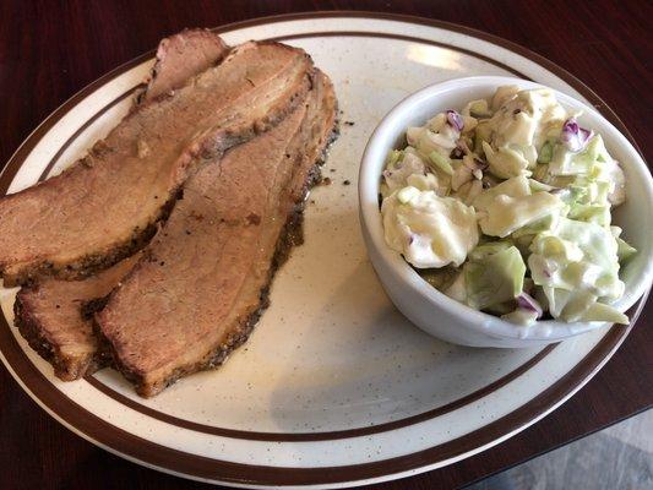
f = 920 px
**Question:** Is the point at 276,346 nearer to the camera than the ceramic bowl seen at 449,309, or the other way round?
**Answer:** The ceramic bowl seen at 449,309.

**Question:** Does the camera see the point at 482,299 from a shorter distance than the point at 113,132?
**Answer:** Yes.

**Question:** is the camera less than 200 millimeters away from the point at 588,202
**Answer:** No.

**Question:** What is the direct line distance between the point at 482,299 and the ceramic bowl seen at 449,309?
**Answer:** 13 millimeters.

